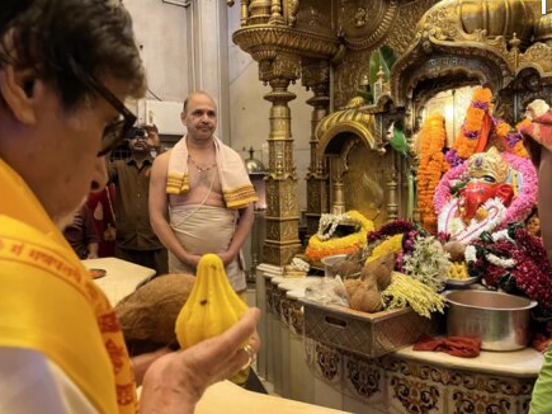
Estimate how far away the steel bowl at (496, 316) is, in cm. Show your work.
Edges: (444, 294), (536, 305)
Physical size ≈ 39.5 cm
Size in the image = sqrt((536 - 444)^2 + (305 - 294)^2) = 93 px
Focal length ≈ 500 px
Depth = focal length * physical size / size in the image = 500 * 39.5 / 93 = 212.4 cm
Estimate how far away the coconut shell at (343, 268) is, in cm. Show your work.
Edges: (330, 267), (360, 274)
Physical size ≈ 16.0 cm
Size in the image = sqrt((360 - 330)^2 + (274 - 267)^2) = 31 px
Depth = focal length * physical size / size in the image = 500 * 16.0 / 31 = 258.1 cm
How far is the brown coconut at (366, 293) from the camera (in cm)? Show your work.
Edges: (348, 300), (383, 300)
Physical size ≈ 14.7 cm
Size in the image = 383 - 348 = 35 px
Depth = focal length * physical size / size in the image = 500 * 14.7 / 35 = 210.0 cm
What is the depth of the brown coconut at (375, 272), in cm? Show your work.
Edges: (381, 255), (381, 291)
Physical size ≈ 16.2 cm
Size in the image = 291 - 255 = 36 px
Depth = focal length * physical size / size in the image = 500 * 16.2 / 36 = 225.0 cm
